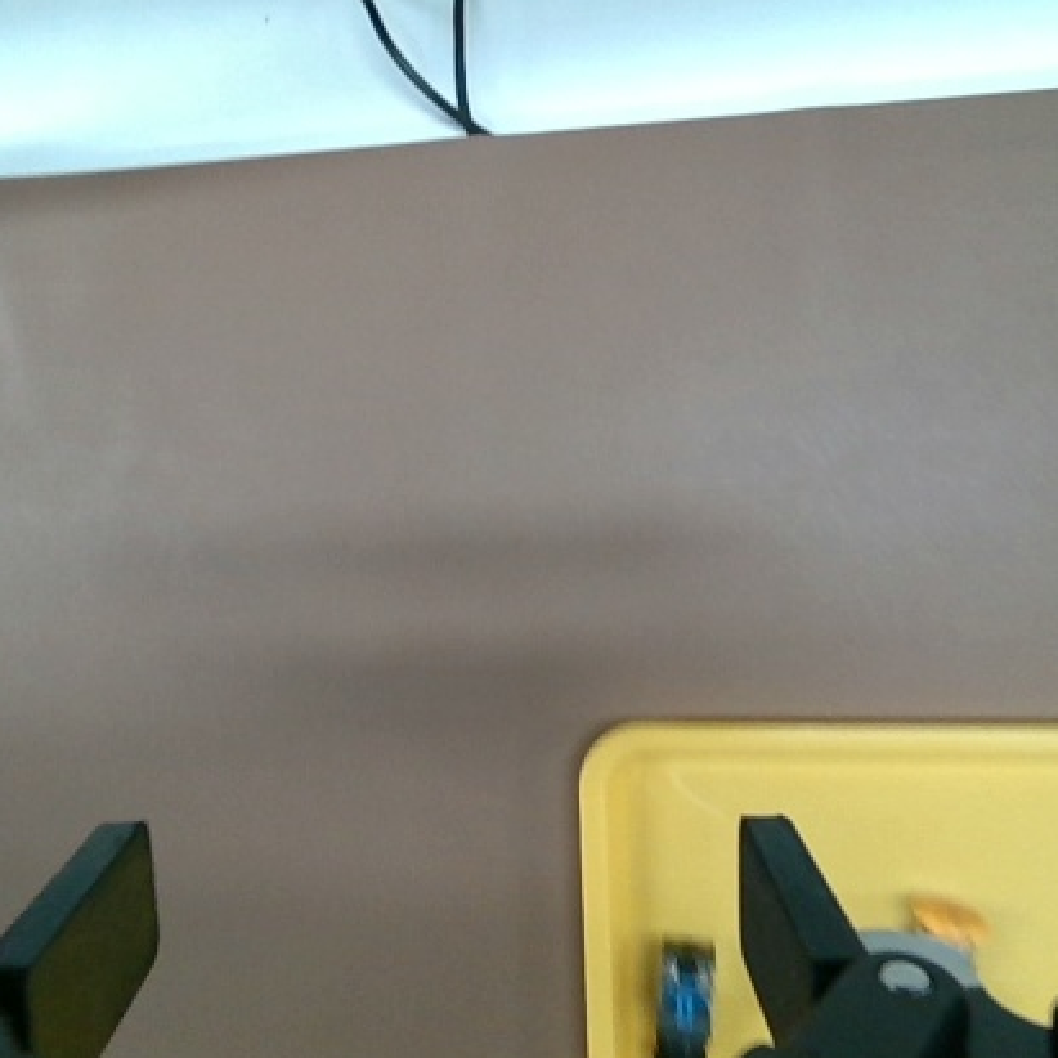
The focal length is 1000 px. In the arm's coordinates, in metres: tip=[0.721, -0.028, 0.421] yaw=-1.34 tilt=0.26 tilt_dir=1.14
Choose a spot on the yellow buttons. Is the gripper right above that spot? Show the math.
Yellow buttons: pixel (691, 997)
Going straight down, the gripper lands at: (640, 610)
Error right in the picture: about 0.026 m
Error up in the picture: about -0.202 m
Picture right, in the arm's axes = (cos(yaw), sin(yaw)) = (cos(-1.34), sin(-1.34)) = (0.229, -0.973)
Picture up, in the arm's axes = (-sin(yaw), cos(yaw)) = (0.973, 0.229)
Move = error right * picture right + error up * picture up = 0.026 * (0.229, -0.973) + (-0.202) * (0.973, 0.229) = (-0.191, -0.072) m
Target = tip + move = (0.721, -0.028) + (-0.191, -0.072) = (0.530, -0.100) m
Distance to move = sqrt((-0.191)^2 + (-0.072)^2) = 0.204 m
Lined up (within 0.02 m)? 0.204 >= 0.02, so no
